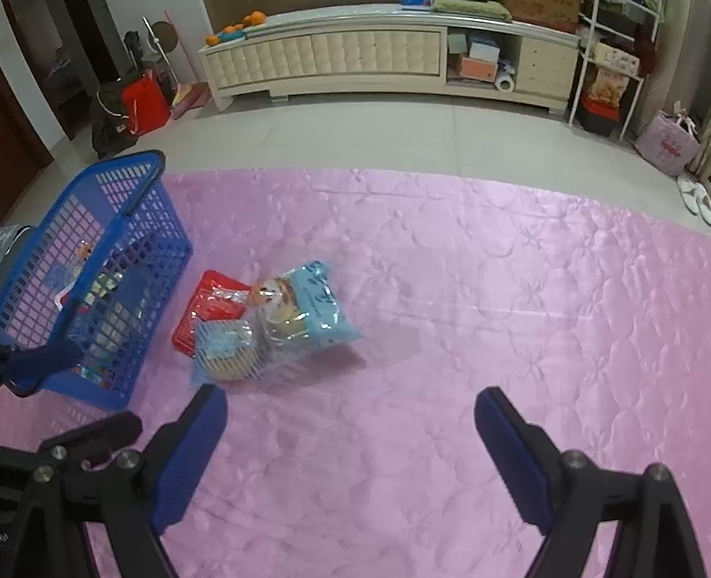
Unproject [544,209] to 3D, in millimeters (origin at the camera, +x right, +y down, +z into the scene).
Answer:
(227, -96, 357)

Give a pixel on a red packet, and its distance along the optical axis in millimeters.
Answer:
(208, 301), 320 millimeters

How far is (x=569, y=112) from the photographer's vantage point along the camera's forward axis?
3.856 ft

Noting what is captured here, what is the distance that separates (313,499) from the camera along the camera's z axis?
223 millimetres

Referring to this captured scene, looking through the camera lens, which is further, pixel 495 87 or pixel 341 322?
pixel 495 87

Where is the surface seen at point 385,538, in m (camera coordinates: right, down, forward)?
(0.023, 0.185, 0.202)

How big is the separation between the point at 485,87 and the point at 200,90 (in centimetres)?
160.4

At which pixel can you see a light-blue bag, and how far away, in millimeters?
(310, 307), 278 millimeters

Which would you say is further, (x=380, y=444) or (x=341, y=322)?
(x=341, y=322)

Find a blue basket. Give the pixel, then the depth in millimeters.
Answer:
(127, 218), 239 millimeters

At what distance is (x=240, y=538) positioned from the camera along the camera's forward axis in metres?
0.206

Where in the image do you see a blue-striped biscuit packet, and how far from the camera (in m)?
(224, 352), 0.277 m

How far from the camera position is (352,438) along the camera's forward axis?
24.9 centimetres

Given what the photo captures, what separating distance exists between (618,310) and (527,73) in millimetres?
1326

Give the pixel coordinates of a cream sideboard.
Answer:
(349,51)

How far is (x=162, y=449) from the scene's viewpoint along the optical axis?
0.073 metres

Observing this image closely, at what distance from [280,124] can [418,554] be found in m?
1.500

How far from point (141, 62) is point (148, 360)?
2055 mm

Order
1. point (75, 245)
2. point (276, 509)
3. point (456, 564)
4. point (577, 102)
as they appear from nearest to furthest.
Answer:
1. point (456, 564)
2. point (276, 509)
3. point (75, 245)
4. point (577, 102)

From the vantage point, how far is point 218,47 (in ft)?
3.885

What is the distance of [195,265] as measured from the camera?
1.194 feet

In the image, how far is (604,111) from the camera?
3.395ft
